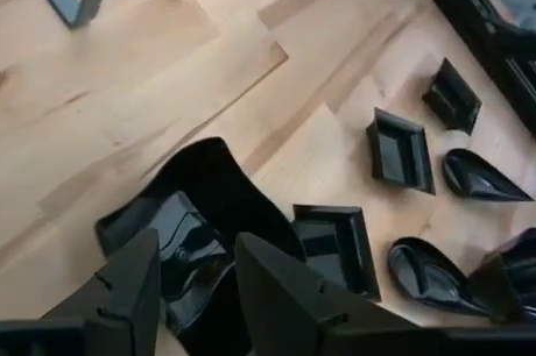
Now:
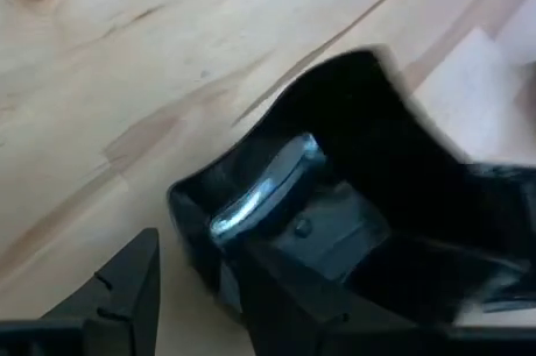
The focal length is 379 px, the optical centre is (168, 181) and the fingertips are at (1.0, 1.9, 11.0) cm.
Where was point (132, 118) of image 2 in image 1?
[61, 177]
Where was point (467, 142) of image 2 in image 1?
[313, 187]
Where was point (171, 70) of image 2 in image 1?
[92, 141]
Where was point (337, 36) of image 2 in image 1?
[217, 113]
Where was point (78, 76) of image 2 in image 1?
[22, 147]
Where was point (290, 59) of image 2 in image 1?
[180, 132]
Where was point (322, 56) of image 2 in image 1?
[205, 129]
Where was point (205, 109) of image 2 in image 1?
[117, 169]
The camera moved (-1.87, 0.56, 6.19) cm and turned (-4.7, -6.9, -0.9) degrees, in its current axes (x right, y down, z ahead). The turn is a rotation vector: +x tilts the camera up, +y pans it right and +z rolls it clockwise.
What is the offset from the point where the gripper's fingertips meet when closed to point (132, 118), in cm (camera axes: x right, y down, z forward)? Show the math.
In image 1: (61, 177)
Lens distortion: small
Corrected for the turn = (61, 177) rotated by (4.7, 6.9, 0.9) degrees = (109, 145)
Shift in y = 145 - 118 = 27 px
Pixels from centre = 145 - 181 = -36 px
Depth = (focal length * move down - pixels from centre * move ahead) / shift = (379 * 0.56 - (-36) * 6.19) / 27 = (212.24 - (-222.84)) / 27 = 435.08 / 27 = 16.1 cm
Right of the camera = (x - centre x) * depth / focal length = (132 - 168) * 16.1 / 379 = -1.5 cm
Down from the camera = (y - centre y) * depth / focal length = (118 - 181) * 16.1 / 379 = -2.7 cm
Offset = (right, down, depth) - fingertips = (-1.5, -2.7, 16.1) - (1.0, 1.9, 11.0) = (-2.5, -4.6, 5.1) cm
Is that point where the fingertips would close? no
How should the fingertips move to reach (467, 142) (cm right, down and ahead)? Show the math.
In image 1: (313, 187)
Lens distortion: small
Corrected for the turn = (313, 187) rotated by (4.7, 6.9, 0.9) degrees = (369, 158)
Shift in x = 369 - 467 = -98 px
Pixels from centre = 369 - 168 = 201 px
Depth = (focal length * move right - pixels from centre * move ahead) / shift = (379 * (-1.87) - 201 * 6.19) / (-98) = (-708.73 - 1244.19) / (-98) = -1952.92 / (-98) = 19.9 cm
Right of the camera ≈ 16.0 cm
Down from the camera ≈ -2.1 cm
Offset = (right, down, depth) - fingertips = (16.0, -2.1, 19.9) - (1.0, 1.9, 11.0) = (15.0, -4.0, 8.9) cm
Is that point where the fingertips would close? no
